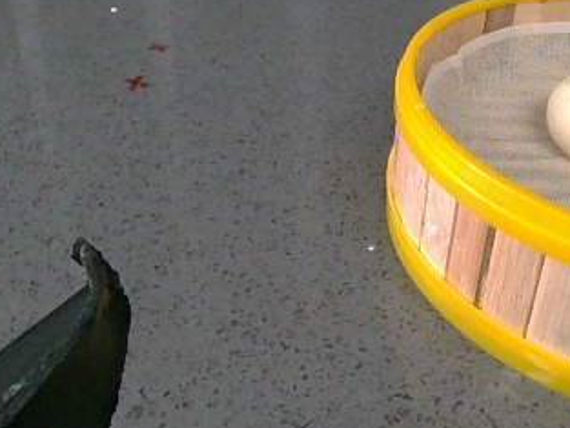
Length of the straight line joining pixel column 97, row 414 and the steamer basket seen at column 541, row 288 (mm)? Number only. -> 162
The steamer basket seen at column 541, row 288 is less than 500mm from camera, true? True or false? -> True
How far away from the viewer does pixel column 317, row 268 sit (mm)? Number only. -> 290
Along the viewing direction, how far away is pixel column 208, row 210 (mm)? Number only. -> 321
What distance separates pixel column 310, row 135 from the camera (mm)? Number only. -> 367
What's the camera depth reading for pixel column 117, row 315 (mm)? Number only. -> 98
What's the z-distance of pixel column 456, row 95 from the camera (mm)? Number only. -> 316
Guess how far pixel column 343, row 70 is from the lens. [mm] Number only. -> 424
